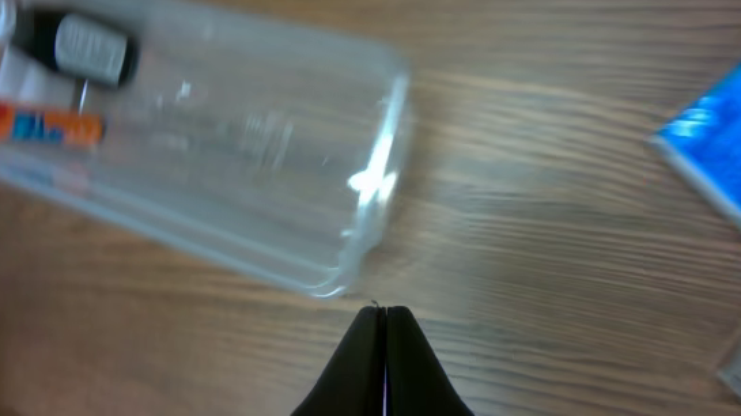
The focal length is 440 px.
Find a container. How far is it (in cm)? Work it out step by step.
Position in the image: (244, 163)
Edges: (142, 232), (200, 3)
Size in pixels = √((200 − 142)² + (232 − 3)²) = 236 px
Actual size ≈ 19.6 cm
Depth = focal length × actual size ÷ size in pixels = 440 × 19.6 ÷ 236 = 36.5 cm
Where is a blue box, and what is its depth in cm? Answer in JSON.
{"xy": [737, 143], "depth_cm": 23.5}
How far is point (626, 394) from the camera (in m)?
0.269
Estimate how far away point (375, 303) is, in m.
0.313
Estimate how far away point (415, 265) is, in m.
0.307
